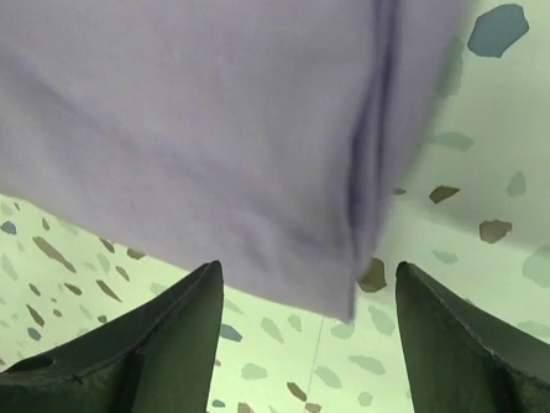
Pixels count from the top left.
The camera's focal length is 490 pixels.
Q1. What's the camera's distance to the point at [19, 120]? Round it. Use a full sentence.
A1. The distance from the camera to the point at [19, 120] comes out to 23 cm.

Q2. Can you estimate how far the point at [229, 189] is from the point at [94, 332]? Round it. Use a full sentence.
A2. The point at [229, 189] lies at a distance from the point at [94, 332] of about 11 cm.

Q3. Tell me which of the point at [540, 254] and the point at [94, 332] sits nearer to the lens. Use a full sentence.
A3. For the point at [540, 254] versus the point at [94, 332], closer to the camera is the point at [94, 332].

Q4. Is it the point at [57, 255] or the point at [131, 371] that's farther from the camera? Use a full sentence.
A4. Comparing the point at [57, 255] with the point at [131, 371], the object at greater depth is the point at [57, 255].

